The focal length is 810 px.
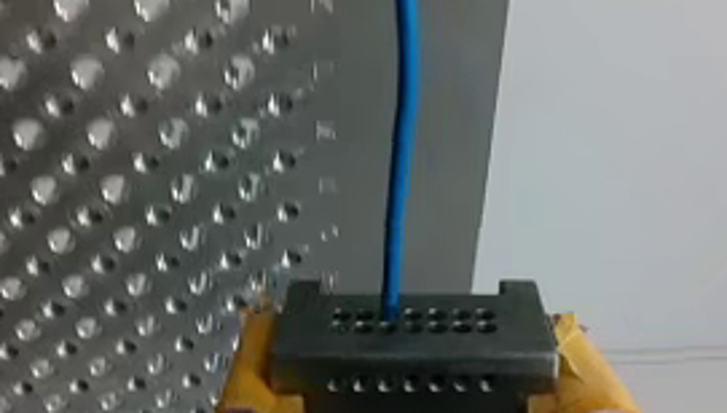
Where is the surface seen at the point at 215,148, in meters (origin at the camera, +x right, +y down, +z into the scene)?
(-0.043, -0.017, 0.239)

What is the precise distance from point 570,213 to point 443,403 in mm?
1018

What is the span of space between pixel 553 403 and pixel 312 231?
0.505 ft

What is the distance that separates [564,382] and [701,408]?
1216 mm

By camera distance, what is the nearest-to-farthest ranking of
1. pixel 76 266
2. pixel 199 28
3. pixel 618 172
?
pixel 199 28 → pixel 76 266 → pixel 618 172

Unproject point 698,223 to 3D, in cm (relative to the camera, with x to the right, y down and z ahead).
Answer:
(47.1, 2.4, 111.9)

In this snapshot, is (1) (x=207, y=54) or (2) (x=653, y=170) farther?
(2) (x=653, y=170)

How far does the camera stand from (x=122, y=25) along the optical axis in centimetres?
21.5

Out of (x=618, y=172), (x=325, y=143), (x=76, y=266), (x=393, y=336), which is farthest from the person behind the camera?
(x=618, y=172)

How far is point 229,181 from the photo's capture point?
0.246 meters

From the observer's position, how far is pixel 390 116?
0.768ft

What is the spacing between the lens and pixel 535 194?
42.16 inches

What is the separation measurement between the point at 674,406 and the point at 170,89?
1.157m

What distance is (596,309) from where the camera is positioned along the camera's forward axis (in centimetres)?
121.6

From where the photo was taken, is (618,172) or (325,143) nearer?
(325,143)

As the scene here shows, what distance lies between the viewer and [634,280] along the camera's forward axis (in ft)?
3.878

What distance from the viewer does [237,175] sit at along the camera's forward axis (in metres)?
0.245

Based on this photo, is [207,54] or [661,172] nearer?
[207,54]

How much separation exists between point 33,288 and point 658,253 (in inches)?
40.52

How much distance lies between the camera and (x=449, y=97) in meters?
0.231

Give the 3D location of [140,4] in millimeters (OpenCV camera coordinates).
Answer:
(-57, -51, 211)

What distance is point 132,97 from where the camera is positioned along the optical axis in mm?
229

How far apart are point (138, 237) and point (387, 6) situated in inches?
4.30
